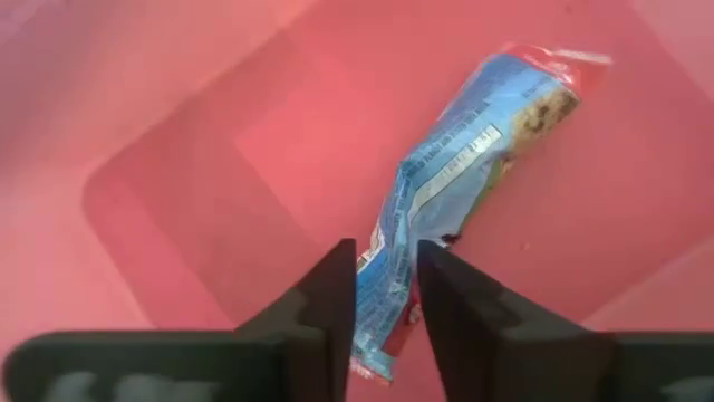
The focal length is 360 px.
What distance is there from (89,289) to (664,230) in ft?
0.81

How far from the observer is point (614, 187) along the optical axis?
0.461 feet

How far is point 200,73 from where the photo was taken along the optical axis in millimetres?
164

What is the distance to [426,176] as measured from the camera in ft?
0.37

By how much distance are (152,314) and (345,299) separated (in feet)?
0.41

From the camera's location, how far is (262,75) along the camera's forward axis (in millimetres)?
159

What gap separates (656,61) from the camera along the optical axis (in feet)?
0.46

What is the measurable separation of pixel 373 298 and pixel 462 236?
50 millimetres

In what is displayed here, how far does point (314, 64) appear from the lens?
0.16 meters

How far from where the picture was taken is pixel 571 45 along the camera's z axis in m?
0.14

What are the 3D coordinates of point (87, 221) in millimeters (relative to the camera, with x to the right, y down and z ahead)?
(-125, 9, 167)

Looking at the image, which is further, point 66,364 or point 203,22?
point 203,22

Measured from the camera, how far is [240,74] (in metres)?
0.16

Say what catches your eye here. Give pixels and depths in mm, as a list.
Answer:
- red tray [169,134]: 164 mm
- blue bar [446,190]: 115 mm

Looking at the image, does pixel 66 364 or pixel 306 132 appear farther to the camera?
pixel 306 132

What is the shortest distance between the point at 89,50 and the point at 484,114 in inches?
7.18

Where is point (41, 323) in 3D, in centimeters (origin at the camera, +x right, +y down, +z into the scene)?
(-14.6, 5.7, 16.7)

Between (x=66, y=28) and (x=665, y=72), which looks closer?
(x=665, y=72)
